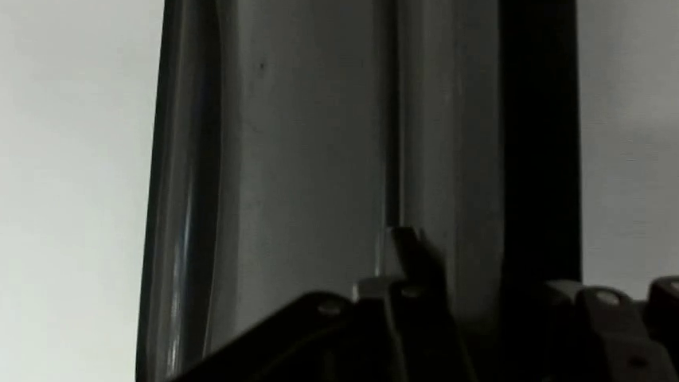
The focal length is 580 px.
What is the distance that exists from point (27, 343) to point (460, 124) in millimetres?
488

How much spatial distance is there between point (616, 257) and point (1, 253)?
0.501 m

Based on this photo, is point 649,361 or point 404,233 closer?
point 649,361

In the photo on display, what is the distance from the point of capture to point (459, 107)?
136 millimetres

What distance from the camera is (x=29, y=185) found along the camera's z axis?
531 millimetres

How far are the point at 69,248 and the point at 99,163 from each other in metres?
0.081

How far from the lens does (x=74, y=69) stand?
1.808 ft

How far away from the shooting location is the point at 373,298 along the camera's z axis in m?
0.132

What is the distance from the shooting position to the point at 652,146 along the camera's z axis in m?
0.384

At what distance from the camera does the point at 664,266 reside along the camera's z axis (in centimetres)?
37.4

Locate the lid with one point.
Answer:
(314, 114)

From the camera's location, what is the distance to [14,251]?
20.29 inches

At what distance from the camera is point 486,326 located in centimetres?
12.2

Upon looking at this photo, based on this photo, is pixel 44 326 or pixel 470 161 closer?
pixel 470 161

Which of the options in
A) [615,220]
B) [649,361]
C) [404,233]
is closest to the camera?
[649,361]

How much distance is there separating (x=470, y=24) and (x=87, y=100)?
484 millimetres

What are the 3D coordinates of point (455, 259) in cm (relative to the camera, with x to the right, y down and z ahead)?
(2.6, 1.6, 13.4)

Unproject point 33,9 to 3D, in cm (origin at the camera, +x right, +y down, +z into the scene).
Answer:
(-30.2, -17.8, 56.8)
